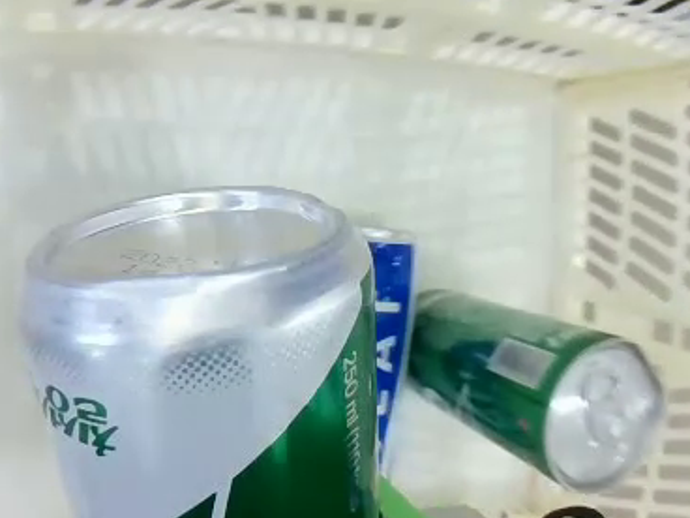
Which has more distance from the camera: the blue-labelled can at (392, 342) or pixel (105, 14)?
The blue-labelled can at (392, 342), I'd say.
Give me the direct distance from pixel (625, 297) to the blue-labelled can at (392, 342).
12.1 cm
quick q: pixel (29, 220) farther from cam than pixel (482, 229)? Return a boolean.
false
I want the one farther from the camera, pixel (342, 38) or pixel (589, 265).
Pixel (589, 265) is further.
